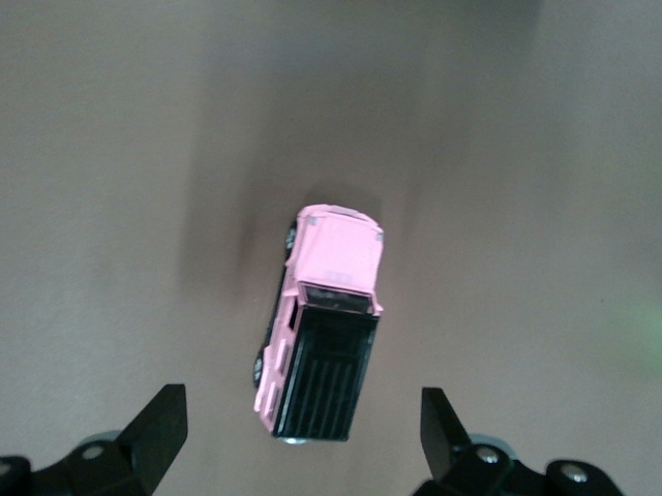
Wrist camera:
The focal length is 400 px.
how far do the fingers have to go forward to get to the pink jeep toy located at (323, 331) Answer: 3.8 centimetres
